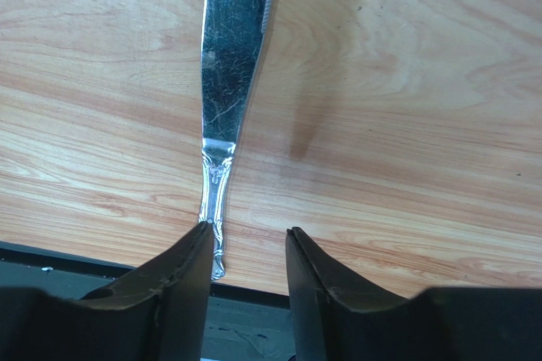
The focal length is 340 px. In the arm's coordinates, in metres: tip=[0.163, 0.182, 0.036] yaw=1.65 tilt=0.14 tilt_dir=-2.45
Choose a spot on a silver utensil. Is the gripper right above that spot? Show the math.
Silver utensil: at (235, 17)
Going straight down, the gripper lands at: (254, 187)
Error right in the picture ≈ -0.006 m
Error up in the picture ≈ 0.079 m
Picture right, in the arm's axes = (cos(yaw), sin(yaw)) = (cos(1.65), sin(1.65)) = (-0.079, 0.997)
Picture up, in the arm's axes = (-sin(yaw), cos(yaw)) = (-0.997, -0.079)
Move = error right × picture right + error up × picture up = -0.006 × (-0.079, 0.997) + 0.079 × (-0.997, -0.079) = (-0.078, -0.012) m
New position = tip + move = (0.163, 0.182) + (-0.078, -0.012) = (0.085, 0.170) m
Distance to move = √((-0.078)² + (-0.012)²) = 0.079 m
Lined up (within 0.02 m)? 0.079 ≥ 0.02, so no
